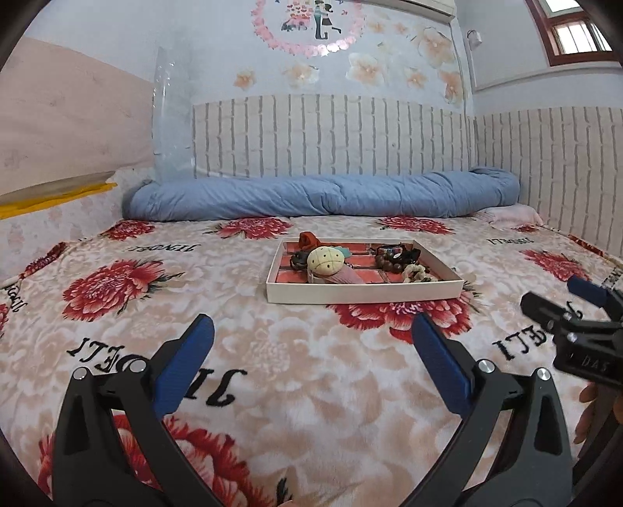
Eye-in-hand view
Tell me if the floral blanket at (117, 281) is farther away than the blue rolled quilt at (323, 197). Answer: No
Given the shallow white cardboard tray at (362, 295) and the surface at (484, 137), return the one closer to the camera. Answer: The shallow white cardboard tray at (362, 295)
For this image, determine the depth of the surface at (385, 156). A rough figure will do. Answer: ~131 centimeters
